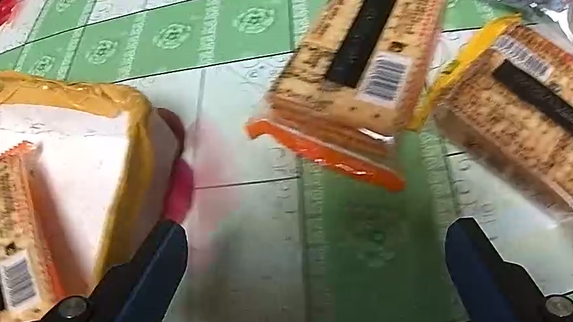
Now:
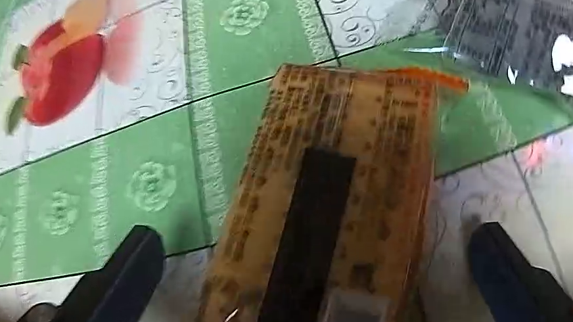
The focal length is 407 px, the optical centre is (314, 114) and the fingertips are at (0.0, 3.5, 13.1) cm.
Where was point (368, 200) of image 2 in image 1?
[403, 16]
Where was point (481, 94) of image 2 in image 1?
[479, 2]
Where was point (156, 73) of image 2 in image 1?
out of view
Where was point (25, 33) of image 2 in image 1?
out of view
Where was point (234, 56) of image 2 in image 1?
out of view
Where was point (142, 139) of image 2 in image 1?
out of view
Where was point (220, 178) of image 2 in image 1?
[306, 17]
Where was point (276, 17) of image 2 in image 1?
out of view
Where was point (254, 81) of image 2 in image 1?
out of view
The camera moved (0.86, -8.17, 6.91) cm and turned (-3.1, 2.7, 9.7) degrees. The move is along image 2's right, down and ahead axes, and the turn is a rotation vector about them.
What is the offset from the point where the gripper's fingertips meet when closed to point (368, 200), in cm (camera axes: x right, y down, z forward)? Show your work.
In image 1: (403, 16)
Lens distortion: small
Without the rotation = (403, 16) rotated by (3.1, -2.7, -9.7) degrees = (365, -19)
Shift in y = -19 - 200 = -219 px
Pixels from centre = -19 - 114 = -133 px
Depth = (focal length * move down - pixels from centre * move ahead) / shift = (407 * (-8.17) - (-133) * 6.91) / (-219) = (-3325.19 - (-919.03)) / (-219) = -2406.16 / (-219) = 11.0 cm
Right of the camera = (x - centre x) * depth / focal length = (368 - 314) * 11.0 / 407 = 1.5 cm
Down from the camera = (y - centre y) * depth / focal length = (200 - 114) * 11.0 / 407 = 2.3 cm
Offset = (right, down, depth) - fingertips = (1.5, 2.3, 11.0) - (0.0, 3.5, 13.1) = (1.5, -1.2, -2.1) cm
Between the fingers? maybe
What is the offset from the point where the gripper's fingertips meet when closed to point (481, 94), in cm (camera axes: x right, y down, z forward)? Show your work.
In image 1: (479, 2)
Lens distortion: too large to triangulate
Depth: about 13.6 cm
Right of the camera: about 6.0 cm
Down from the camera: about -0.7 cm
Offset = (right, down, depth) - fingertips = (6.0, -0.7, 13.6) - (0.0, 3.5, 13.1) = (6.0, -4.2, 0.5) cm
Between the fingers? no
